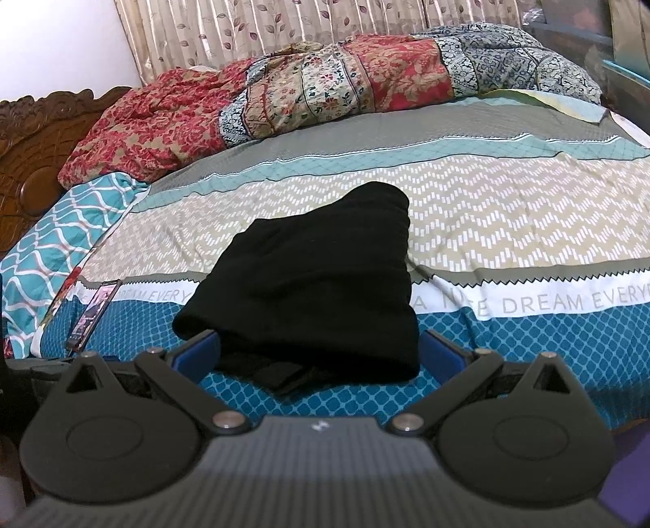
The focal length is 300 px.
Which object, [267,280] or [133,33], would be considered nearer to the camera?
[267,280]

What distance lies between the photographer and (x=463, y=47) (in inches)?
24.57

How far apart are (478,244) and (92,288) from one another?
26.65 inches

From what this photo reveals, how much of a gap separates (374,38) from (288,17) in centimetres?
53.2

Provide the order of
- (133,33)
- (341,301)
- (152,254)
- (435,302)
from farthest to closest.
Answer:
(133,33) > (152,254) > (435,302) > (341,301)

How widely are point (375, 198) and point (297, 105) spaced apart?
1.779 ft

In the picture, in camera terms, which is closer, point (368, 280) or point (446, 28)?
point (368, 280)

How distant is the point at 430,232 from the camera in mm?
353

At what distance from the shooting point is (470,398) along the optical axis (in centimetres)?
6.5

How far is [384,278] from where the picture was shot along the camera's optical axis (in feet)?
0.786

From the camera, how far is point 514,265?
0.268 metres

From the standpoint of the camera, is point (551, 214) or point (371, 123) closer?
point (551, 214)

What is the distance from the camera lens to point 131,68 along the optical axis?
116.8 centimetres

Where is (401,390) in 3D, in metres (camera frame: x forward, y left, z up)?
(0.221, -0.067, -0.104)

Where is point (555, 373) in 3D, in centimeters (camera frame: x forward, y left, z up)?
(6.4, -7.1, -3.3)

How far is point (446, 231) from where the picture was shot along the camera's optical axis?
34.5cm

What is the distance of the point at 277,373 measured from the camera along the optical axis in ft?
0.761

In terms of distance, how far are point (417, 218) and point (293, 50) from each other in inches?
35.43

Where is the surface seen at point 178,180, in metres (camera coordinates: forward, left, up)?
(0.765, 0.384, 0.224)

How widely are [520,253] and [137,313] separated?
0.501m

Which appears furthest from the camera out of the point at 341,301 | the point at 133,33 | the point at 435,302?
the point at 133,33

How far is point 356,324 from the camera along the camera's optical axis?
0.725 ft

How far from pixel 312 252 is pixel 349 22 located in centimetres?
134.0
